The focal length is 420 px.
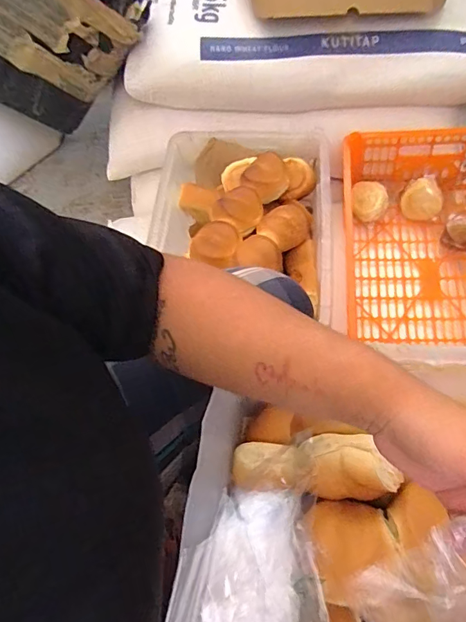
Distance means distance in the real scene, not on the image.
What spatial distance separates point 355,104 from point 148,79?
363mm

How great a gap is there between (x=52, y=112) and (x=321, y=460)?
865mm

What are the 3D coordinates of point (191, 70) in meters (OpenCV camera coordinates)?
(-0.057, -0.401, 0.763)

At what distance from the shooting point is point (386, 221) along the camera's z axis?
0.821 metres

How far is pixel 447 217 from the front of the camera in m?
0.774

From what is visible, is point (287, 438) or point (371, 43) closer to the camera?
point (287, 438)

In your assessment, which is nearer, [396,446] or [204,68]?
[396,446]

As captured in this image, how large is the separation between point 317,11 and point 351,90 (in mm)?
129

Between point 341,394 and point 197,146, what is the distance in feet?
2.297

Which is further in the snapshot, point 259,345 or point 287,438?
point 287,438

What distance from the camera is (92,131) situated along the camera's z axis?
3.892ft

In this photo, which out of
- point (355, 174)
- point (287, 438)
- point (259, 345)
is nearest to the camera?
point (259, 345)

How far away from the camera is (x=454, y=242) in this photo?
732 millimetres

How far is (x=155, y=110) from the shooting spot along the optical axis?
0.870 meters

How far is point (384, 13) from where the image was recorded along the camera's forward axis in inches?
27.42

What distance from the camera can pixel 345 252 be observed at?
64.5 centimetres

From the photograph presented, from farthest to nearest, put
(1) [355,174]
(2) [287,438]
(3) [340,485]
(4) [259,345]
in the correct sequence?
(1) [355,174] > (2) [287,438] > (3) [340,485] > (4) [259,345]

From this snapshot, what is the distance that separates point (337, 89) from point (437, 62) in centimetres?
17.2

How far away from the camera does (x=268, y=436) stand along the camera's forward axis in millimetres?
410

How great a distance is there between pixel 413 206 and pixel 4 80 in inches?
30.14

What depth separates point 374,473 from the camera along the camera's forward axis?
0.308m

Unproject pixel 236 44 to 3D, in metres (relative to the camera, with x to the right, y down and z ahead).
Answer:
(0.017, -0.448, 0.758)

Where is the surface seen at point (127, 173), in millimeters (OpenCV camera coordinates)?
(-200, -273, 924)
